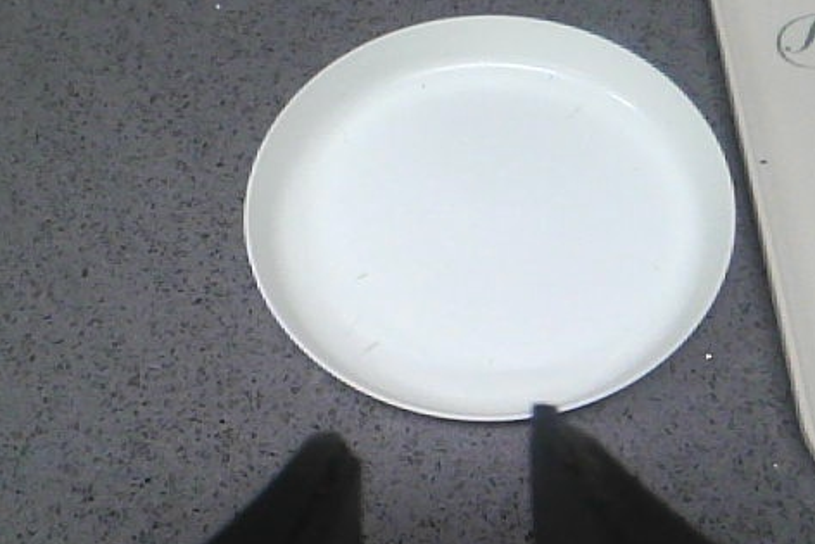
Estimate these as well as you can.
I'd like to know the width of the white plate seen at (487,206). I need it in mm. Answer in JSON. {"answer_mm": 183}
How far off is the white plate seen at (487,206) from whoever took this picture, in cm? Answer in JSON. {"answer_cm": 34.4}
